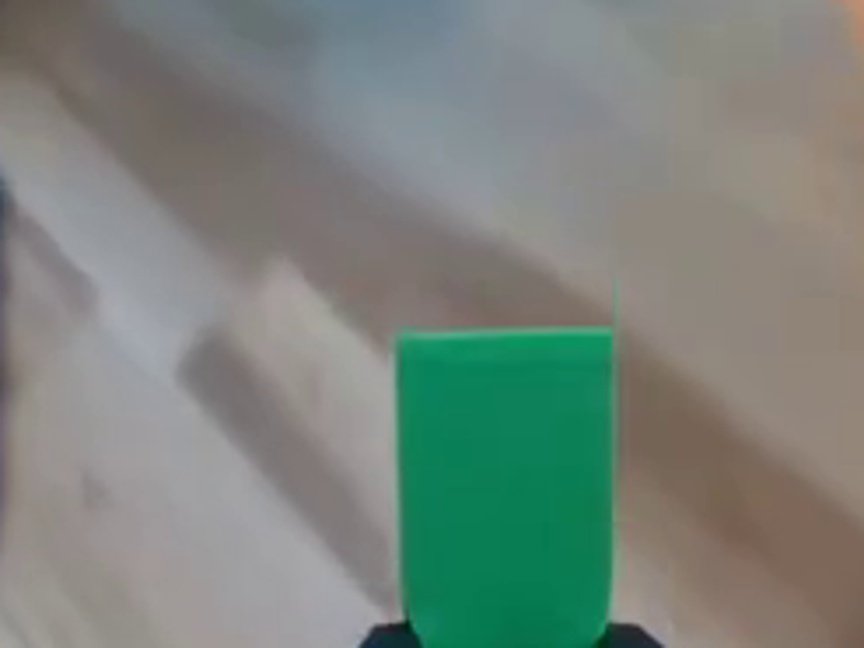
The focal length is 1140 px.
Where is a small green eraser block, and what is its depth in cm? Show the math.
Location: (501, 390)
Edges: (404, 577), (610, 577)
Apparent size = 610 - 404 = 206 px
Actual size ≈ 1.8 cm
Distance from the camera = focal length × actual size / apparent size = 1140 × 1.8 / 206 = 10.0 cm
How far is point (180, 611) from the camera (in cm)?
29.1
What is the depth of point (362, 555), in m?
0.28
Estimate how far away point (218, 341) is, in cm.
31.8
